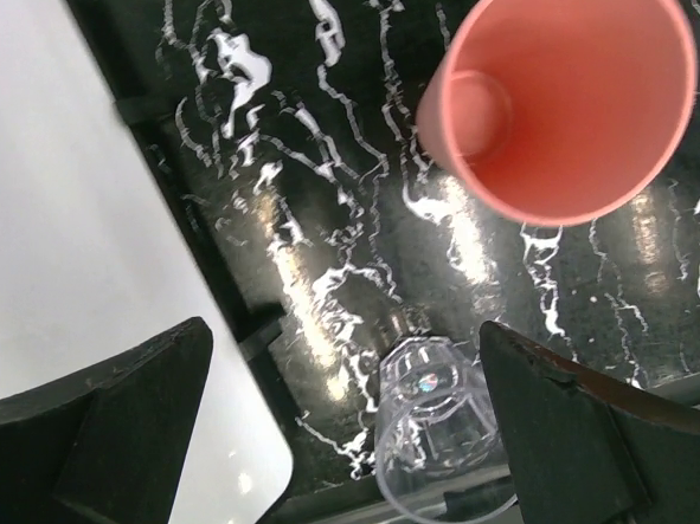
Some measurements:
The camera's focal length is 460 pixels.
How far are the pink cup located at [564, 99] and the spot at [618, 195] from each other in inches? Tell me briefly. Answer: 2.9 in or so.
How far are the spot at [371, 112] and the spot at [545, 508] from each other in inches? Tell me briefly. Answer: 9.1 in or so.
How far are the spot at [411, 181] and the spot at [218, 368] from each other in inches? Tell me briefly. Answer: 6.4 in or so.
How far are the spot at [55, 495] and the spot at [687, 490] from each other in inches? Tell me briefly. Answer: 3.6 in or so.
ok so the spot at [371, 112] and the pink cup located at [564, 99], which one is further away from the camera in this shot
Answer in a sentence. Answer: The farther one is the spot at [371, 112].
